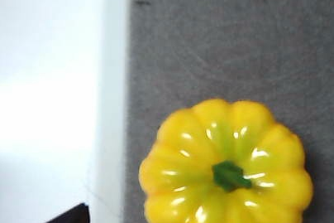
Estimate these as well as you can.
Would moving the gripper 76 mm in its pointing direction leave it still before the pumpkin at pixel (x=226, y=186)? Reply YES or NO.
NO.
